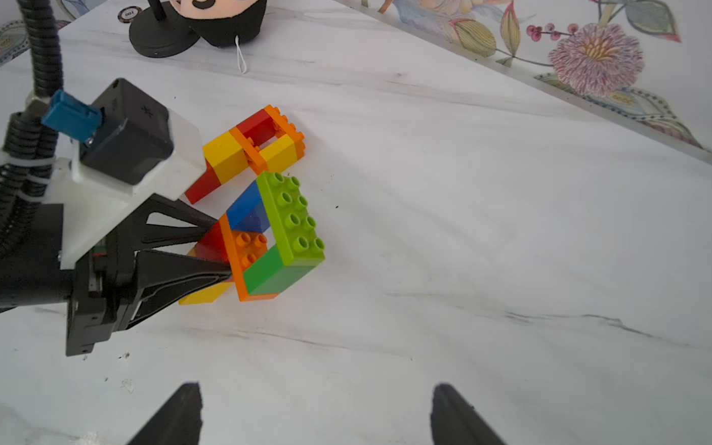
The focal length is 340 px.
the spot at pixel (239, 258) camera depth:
22.4 centimeters
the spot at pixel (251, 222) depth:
23.1 centimeters
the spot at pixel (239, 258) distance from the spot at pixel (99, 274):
8.1 centimeters
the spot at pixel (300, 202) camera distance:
21.9 centimeters
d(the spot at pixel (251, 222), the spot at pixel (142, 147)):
10.3 centimeters
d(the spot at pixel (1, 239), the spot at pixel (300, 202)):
15.4 centimeters
